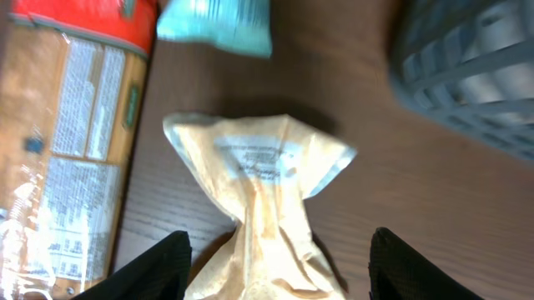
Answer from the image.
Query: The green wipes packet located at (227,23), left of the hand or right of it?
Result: Left, as far as I can tell.
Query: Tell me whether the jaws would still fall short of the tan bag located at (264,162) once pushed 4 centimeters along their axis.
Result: yes
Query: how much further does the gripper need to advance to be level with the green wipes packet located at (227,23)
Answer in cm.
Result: 14.9 centimeters along the approach axis.
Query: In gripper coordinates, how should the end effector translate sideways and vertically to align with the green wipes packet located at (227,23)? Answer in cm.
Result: It's 3.0 centimeters to the left and 6.9 centimeters up.
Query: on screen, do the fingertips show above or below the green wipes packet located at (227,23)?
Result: In the photo, the fingertips are below the green wipes packet located at (227,23).
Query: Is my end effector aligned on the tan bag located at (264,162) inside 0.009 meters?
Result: no
